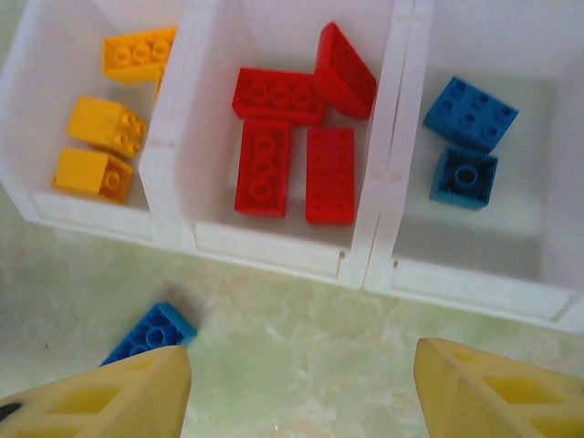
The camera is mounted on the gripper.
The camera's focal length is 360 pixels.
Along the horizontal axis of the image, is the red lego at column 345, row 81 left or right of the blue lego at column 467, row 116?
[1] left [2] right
1
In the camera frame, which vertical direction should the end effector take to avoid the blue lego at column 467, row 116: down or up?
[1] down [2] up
1
